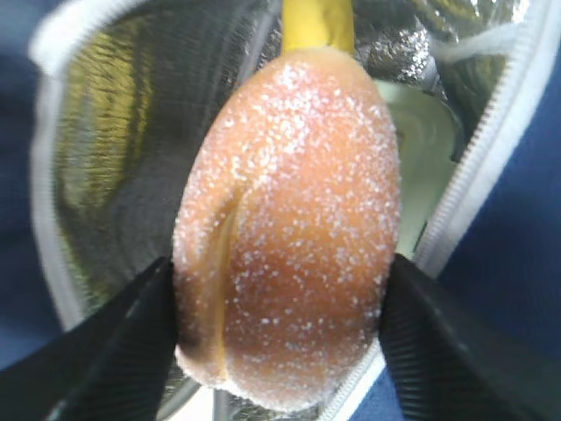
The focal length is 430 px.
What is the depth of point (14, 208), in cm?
14.8
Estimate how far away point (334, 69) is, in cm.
9.9
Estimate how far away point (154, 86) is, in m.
0.245
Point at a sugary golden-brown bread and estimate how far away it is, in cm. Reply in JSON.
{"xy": [290, 228], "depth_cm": 9.5}
